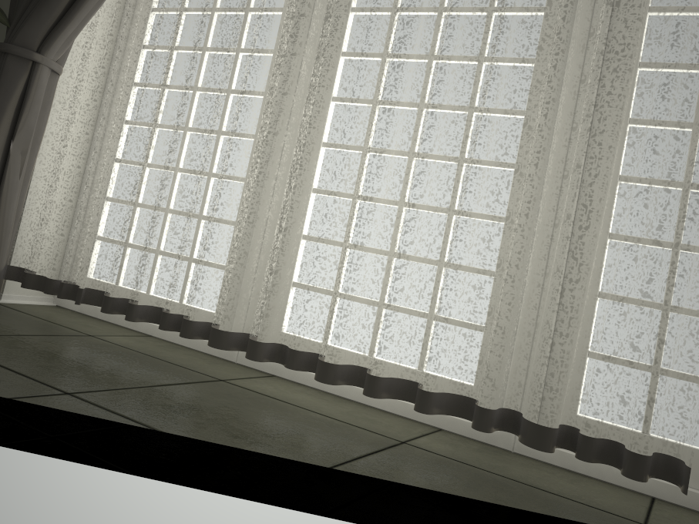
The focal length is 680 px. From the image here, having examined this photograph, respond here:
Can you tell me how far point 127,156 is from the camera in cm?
240

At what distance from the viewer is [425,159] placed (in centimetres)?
182

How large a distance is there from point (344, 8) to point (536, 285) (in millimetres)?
988

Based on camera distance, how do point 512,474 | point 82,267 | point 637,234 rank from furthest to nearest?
point 82,267, point 512,474, point 637,234

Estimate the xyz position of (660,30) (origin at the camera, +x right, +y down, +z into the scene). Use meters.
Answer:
(0.78, -0.58, 1.67)

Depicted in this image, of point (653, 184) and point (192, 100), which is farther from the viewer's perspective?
point (192, 100)

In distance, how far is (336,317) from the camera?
74.2 inches

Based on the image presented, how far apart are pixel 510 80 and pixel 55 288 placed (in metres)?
1.76

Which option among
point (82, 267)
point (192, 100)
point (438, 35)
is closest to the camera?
point (438, 35)

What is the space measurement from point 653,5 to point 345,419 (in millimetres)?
1366

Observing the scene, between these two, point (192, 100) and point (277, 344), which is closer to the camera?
point (277, 344)

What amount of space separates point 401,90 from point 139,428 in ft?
3.77

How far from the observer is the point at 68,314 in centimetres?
273

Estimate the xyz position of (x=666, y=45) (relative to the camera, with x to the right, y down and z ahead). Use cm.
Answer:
(76, -52, 161)

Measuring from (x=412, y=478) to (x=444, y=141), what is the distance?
0.88 meters

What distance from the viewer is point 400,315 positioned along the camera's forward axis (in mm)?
1844

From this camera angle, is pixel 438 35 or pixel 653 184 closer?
pixel 653 184

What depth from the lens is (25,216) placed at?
264 cm

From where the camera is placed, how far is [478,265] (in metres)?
1.81

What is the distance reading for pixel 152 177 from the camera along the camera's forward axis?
7.67ft

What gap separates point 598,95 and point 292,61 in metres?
0.92

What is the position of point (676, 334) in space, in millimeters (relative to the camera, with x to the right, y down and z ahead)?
(718, 157, 1524)

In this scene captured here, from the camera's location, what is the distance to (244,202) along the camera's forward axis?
2088 mm
